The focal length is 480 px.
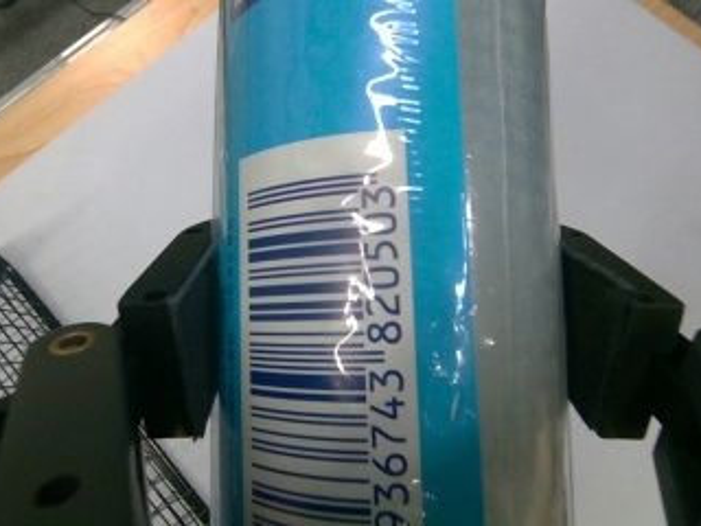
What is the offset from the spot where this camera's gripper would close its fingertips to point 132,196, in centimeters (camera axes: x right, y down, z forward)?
(-14.8, -3.9, 20.4)

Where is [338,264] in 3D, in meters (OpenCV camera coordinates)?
(-0.002, 0.000, 0.070)

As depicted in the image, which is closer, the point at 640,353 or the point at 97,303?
the point at 640,353

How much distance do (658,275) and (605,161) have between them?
82 mm

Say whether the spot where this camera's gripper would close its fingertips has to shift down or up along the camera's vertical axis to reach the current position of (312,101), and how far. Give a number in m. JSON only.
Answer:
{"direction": "up", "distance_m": 0.020}

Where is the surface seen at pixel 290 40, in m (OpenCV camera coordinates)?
(-0.010, -0.036, 0.076)

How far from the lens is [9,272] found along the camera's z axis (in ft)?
0.950

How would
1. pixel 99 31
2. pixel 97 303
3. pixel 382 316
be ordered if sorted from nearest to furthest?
pixel 382 316 < pixel 97 303 < pixel 99 31

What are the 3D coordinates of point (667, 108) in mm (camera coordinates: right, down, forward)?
(220, -108, 329)

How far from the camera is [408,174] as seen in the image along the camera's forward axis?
0.232 ft

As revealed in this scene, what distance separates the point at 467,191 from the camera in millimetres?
72

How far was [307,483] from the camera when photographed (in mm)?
69

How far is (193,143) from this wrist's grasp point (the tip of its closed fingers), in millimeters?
253

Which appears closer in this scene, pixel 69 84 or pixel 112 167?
pixel 112 167

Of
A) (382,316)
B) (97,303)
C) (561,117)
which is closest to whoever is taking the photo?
(382,316)

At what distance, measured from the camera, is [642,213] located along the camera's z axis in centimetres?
30.9

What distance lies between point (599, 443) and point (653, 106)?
23.1cm

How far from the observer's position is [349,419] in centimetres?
6.8

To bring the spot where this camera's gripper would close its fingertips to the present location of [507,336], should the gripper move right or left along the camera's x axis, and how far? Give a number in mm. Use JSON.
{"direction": "right", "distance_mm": 20}

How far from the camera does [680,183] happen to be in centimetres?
31.5

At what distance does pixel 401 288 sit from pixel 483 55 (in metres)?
0.039

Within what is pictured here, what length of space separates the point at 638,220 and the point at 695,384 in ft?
0.923

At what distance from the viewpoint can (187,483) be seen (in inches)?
10.47

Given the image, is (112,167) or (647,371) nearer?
(647,371)

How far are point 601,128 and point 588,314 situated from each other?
290 mm

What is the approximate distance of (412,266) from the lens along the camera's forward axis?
6.9 centimetres

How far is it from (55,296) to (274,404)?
0.279 meters
